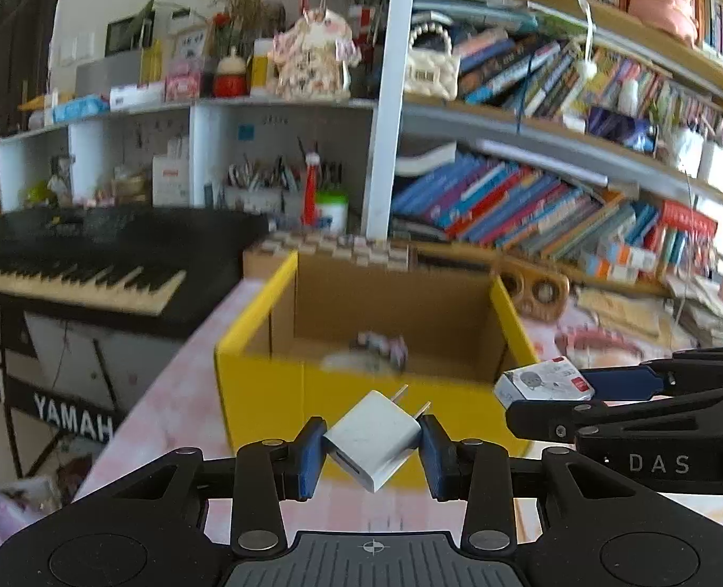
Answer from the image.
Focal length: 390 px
- How big is the depth gap between the spot at (610, 155) and the spot at (559, 472), in metres? Number only.
= 0.627
- Report the depth value at the spot at (382, 285). (in metres) Number only.
= 0.445
- Distance of the spot at (168, 188) from the lens, in metres? Number only.
= 0.833
- What distance is the spot at (285, 291) from the camera at, in metres? Number only.
= 0.405
- Give me the range from the camera to the spot at (292, 335). (in metres) Number only.
= 0.471
- Looking at this photo, what's the depth of the spot at (251, 166), in metres? Number only.
= 0.910
